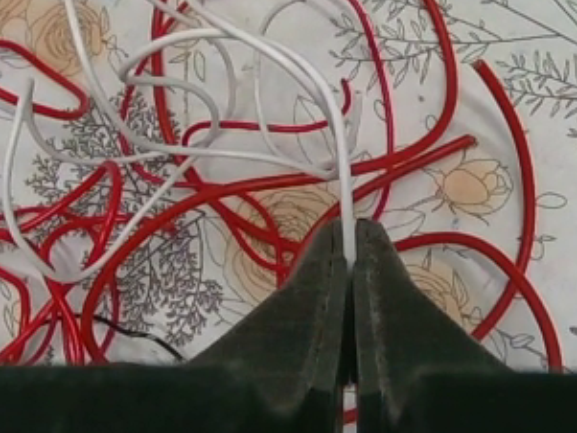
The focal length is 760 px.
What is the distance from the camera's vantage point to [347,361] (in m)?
0.091

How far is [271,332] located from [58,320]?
163 millimetres

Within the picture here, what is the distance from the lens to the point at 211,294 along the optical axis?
0.229 meters

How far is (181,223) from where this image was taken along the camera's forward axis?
235 mm

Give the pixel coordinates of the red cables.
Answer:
[430,0]

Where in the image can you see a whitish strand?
[206, 89]

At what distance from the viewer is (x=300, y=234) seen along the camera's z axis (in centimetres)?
22.3

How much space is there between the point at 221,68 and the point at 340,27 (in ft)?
0.130

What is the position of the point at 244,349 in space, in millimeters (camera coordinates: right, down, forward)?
(-5, 15, 86)

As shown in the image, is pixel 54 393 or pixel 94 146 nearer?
pixel 54 393

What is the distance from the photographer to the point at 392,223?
21.5cm

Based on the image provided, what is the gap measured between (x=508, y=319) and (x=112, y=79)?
0.145 metres

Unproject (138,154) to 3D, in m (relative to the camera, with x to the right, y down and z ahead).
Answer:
(-0.047, -0.020, 0.242)

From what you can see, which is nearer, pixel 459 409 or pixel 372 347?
pixel 459 409

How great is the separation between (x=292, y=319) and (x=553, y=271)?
4.95 inches

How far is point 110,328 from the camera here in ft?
0.775

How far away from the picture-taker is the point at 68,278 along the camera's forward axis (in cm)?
23.9

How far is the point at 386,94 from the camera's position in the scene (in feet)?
0.714

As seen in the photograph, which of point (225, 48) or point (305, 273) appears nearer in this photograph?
point (305, 273)
